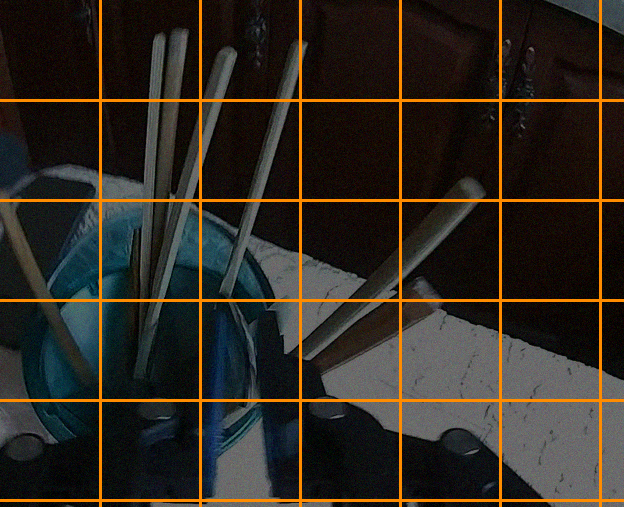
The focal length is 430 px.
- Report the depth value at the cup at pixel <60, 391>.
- 0.170m
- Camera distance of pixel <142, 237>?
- 0.198m
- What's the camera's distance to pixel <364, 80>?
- 0.648m
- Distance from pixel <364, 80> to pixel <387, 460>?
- 0.661m
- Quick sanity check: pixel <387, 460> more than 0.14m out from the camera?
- no
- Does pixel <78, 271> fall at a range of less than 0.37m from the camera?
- yes
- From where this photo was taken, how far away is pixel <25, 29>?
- 0.772m
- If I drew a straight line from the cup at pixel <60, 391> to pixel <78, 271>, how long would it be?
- 0.062m
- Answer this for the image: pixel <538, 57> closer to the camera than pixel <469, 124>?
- yes
